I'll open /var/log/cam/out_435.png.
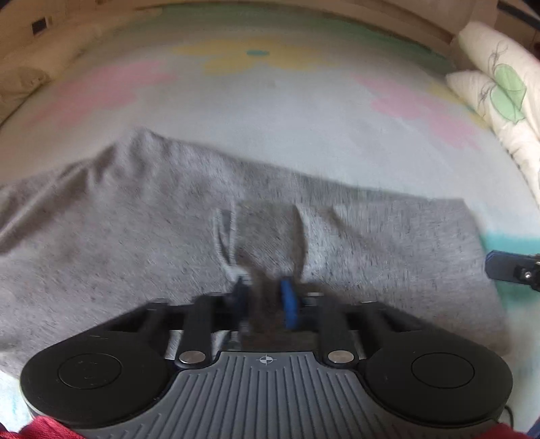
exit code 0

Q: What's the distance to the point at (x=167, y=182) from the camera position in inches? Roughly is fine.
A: 8 in
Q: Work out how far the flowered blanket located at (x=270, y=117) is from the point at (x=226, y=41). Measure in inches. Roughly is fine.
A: 14 in
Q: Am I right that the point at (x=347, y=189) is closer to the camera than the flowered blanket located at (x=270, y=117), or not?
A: Yes
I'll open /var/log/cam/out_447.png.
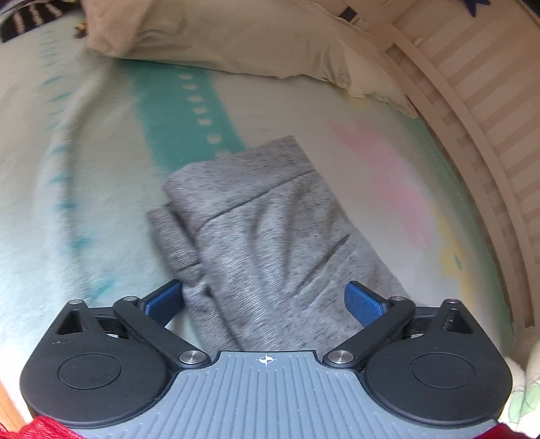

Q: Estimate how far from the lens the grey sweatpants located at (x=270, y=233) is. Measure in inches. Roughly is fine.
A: 6 in
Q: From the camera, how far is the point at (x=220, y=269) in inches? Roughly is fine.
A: 6 in
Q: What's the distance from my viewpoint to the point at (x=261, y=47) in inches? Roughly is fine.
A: 11 in
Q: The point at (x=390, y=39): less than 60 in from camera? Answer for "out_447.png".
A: Yes
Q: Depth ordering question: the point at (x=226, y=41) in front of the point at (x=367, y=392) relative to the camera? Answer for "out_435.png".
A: No
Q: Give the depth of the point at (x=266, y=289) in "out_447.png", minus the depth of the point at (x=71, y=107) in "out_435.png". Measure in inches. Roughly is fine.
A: -6 in
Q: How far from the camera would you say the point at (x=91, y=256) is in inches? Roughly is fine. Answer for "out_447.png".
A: 5 in
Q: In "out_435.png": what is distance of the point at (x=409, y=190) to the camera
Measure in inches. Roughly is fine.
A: 10 in
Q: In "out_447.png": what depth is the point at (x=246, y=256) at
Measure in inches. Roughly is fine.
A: 6 in
